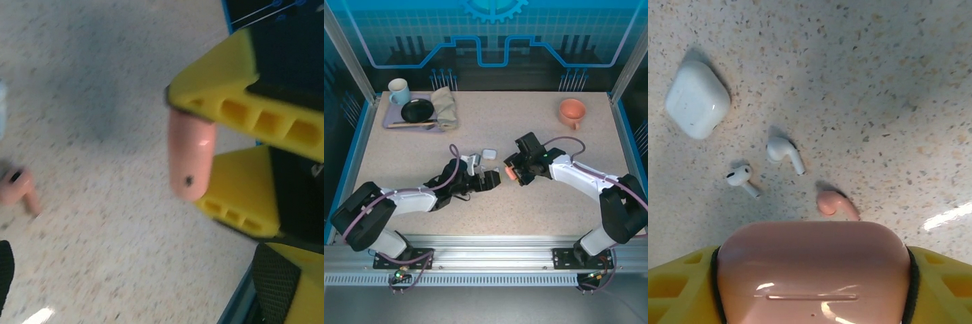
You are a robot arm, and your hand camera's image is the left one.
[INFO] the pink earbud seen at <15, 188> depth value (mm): 147
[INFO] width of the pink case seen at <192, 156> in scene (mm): 20
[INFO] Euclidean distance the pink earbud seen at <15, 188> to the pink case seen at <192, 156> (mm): 94
